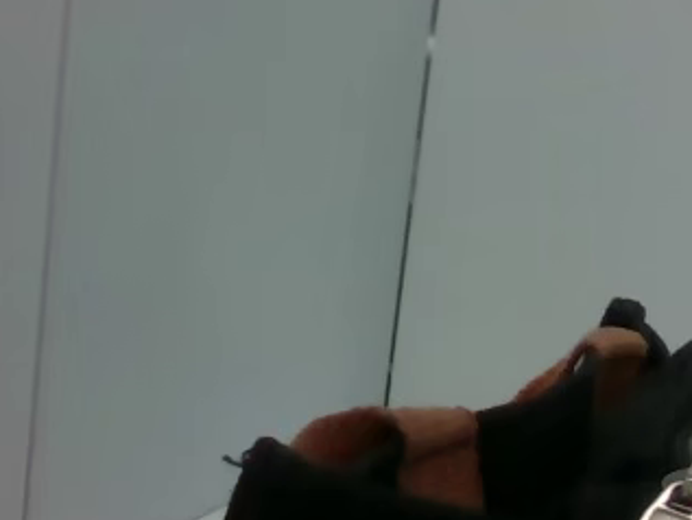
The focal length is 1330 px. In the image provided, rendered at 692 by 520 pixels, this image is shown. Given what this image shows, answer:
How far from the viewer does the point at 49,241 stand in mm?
588

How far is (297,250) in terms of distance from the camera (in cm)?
79.8

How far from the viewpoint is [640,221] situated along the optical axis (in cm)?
86.8

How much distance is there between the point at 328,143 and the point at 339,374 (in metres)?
0.17

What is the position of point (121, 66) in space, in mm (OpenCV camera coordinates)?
(-105, -91, 614)

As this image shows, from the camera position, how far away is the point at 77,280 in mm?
611

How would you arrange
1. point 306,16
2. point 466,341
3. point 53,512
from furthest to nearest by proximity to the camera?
point 466,341
point 306,16
point 53,512

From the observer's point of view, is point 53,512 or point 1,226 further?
point 53,512

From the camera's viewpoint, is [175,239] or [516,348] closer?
[175,239]

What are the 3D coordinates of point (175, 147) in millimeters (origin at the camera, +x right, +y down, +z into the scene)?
(-86, -57, 665)

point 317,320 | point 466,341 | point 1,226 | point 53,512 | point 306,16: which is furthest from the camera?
point 466,341

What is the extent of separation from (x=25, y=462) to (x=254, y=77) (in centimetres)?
24.5

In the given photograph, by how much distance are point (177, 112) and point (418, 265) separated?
314 mm

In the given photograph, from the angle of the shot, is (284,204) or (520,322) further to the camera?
(520,322)

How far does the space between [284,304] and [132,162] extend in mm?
192

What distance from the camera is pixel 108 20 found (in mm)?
600

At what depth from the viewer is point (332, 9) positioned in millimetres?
783

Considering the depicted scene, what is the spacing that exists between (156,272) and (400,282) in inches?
12.03

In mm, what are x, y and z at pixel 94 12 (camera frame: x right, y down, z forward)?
(-113, -112, 590)

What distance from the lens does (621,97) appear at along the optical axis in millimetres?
861

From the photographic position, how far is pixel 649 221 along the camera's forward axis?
0.87 metres

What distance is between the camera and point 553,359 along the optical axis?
905 mm

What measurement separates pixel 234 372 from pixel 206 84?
0.17 metres
